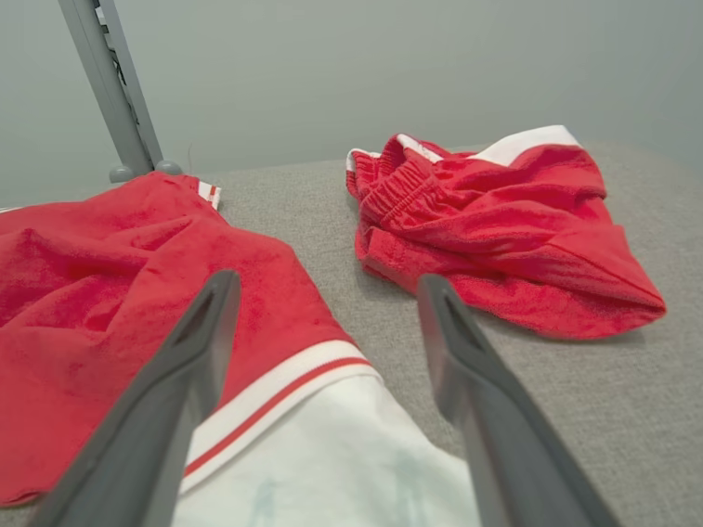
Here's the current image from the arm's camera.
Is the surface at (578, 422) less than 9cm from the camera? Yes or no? no
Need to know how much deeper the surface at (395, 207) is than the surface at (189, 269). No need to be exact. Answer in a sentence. The distance from the camera to the surface at (395, 207) minus the distance to the surface at (189, 269) comes out to 3cm.
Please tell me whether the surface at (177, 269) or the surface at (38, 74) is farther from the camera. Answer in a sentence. Comparing the surface at (38, 74) and the surface at (177, 269), the more distant object is the surface at (38, 74).
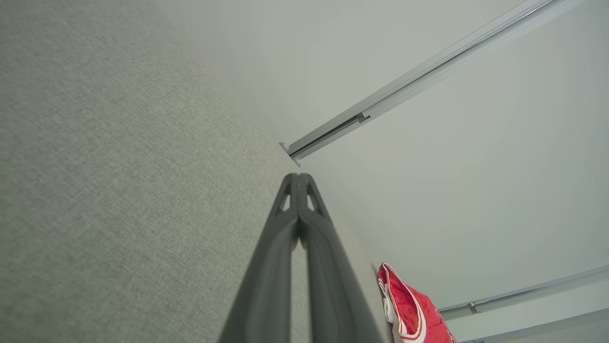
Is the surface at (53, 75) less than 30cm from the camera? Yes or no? yes
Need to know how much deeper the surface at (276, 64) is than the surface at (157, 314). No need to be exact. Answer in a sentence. The distance from the camera to the surface at (276, 64) minus the distance to the surface at (157, 314) comes out to 50cm.
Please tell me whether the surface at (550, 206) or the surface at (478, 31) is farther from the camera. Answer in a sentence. Comparing the surface at (478, 31) and the surface at (550, 206), the more distant object is the surface at (550, 206).
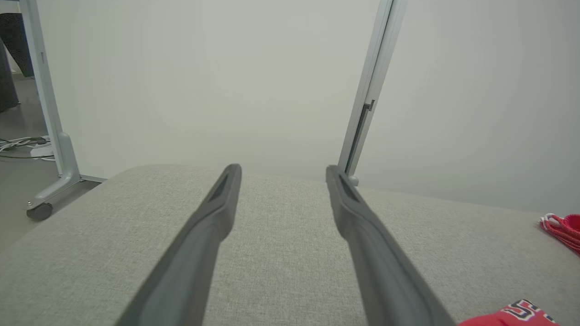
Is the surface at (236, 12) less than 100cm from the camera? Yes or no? yes
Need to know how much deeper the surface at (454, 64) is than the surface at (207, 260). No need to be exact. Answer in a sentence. The distance from the camera to the surface at (454, 64) minus the distance to the surface at (207, 260) comes out to 55cm.
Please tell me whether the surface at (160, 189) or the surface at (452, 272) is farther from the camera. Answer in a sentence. Comparing the surface at (452, 272) and the surface at (160, 189), the more distant object is the surface at (160, 189).
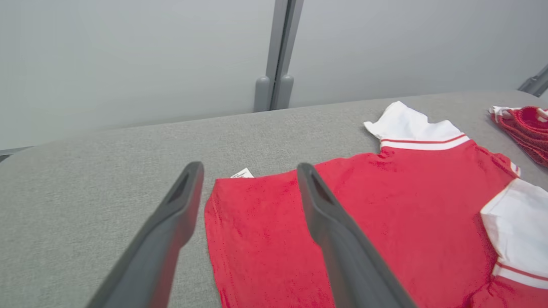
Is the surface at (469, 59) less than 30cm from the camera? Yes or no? no
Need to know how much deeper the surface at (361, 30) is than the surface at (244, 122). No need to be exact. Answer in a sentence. The distance from the camera to the surface at (361, 30) minus the distance to the surface at (244, 122) comes out to 25cm.
